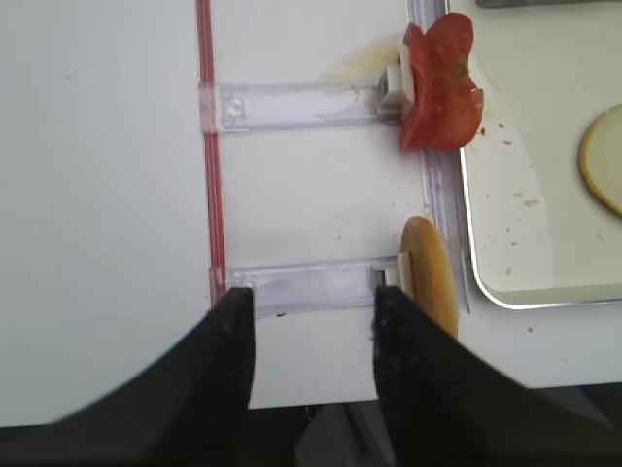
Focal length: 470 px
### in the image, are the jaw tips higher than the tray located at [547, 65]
no

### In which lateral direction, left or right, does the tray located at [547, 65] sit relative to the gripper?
right

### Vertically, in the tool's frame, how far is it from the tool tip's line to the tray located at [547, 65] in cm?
up 3.9 centimeters

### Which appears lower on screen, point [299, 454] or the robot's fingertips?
point [299, 454]

